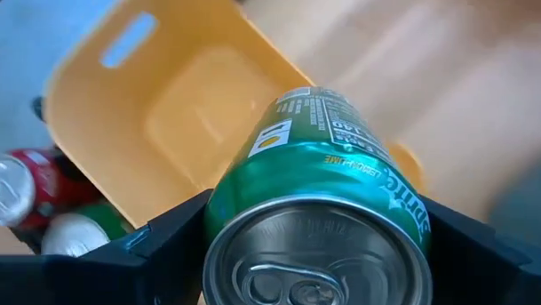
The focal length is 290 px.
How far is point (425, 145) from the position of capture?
1.047 ft

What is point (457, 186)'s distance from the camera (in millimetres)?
317

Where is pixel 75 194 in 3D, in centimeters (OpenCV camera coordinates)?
(-17.1, 3.6, 24.9)

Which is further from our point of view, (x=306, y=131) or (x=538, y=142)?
(x=538, y=142)

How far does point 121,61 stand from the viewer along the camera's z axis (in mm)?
262

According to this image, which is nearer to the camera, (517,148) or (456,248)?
(456,248)

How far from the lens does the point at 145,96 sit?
31.6 cm

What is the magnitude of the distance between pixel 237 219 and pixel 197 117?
28.4 cm

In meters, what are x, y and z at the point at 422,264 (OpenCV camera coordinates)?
(0.034, 0.025, 0.064)

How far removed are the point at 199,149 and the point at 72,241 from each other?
0.15 metres

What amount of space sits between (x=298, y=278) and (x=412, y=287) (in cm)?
2.7

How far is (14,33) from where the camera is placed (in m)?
0.36

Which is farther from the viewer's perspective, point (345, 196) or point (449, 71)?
point (449, 71)

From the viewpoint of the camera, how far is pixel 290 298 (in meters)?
0.07

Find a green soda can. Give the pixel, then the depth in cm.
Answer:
(326, 208), 6.2 cm

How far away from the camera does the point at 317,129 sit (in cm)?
8.2

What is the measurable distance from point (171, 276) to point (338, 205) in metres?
0.04

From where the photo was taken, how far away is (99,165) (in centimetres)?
23.6
